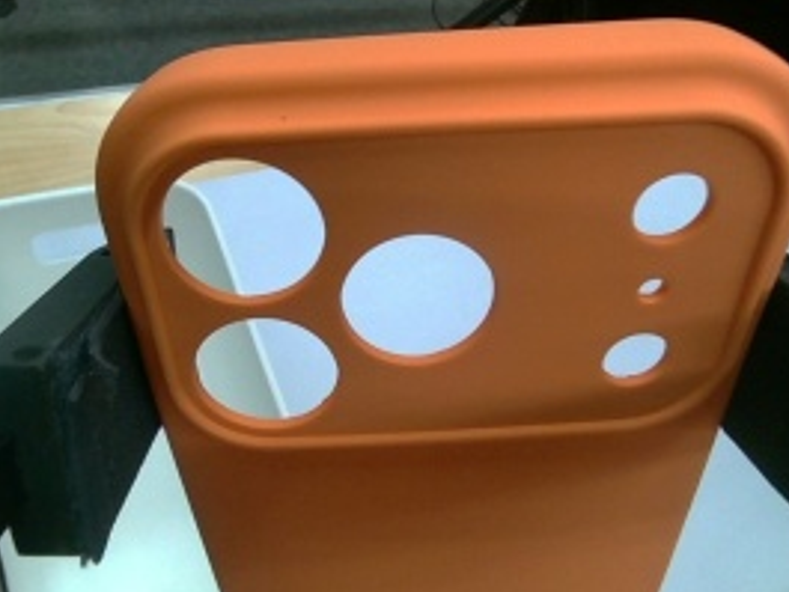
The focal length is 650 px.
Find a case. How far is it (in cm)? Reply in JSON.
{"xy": [448, 495], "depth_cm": 9.2}
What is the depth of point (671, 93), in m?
0.06
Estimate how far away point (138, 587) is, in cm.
27.4
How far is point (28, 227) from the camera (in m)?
0.26
